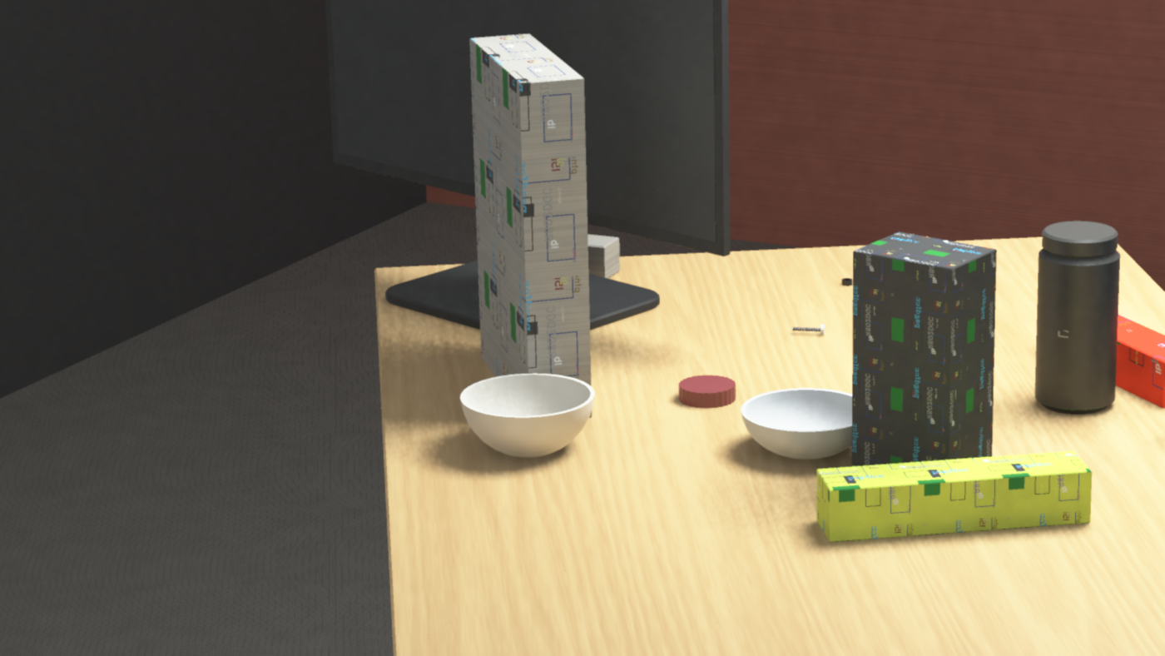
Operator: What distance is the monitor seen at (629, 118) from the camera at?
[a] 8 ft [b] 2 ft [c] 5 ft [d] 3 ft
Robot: a
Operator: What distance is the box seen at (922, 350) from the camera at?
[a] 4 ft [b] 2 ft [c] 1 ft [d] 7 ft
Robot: d
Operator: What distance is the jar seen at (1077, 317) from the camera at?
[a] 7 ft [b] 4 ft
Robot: a
